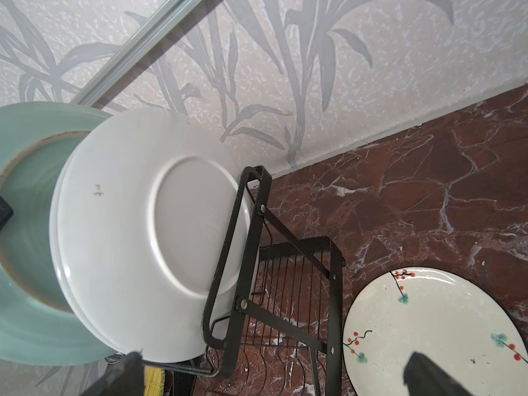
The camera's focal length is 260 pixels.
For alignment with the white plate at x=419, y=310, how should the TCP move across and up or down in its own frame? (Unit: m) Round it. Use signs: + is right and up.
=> [0.20, -0.18]
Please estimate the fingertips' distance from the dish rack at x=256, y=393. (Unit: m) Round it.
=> 0.42
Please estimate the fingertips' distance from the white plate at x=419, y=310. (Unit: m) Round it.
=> 0.34
